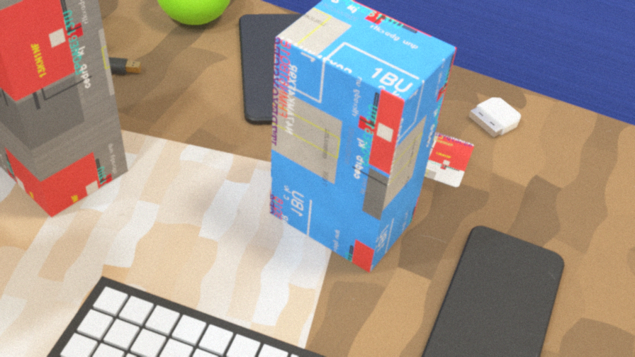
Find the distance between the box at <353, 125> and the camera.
approximately 46.0 cm
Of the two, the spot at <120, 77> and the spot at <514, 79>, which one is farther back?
the spot at <514, 79>
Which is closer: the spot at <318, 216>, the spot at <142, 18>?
the spot at <318, 216>
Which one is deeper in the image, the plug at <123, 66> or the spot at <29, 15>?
the plug at <123, 66>
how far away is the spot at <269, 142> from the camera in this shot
approximately 63.0 cm
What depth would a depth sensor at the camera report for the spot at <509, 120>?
approximately 64.9 cm
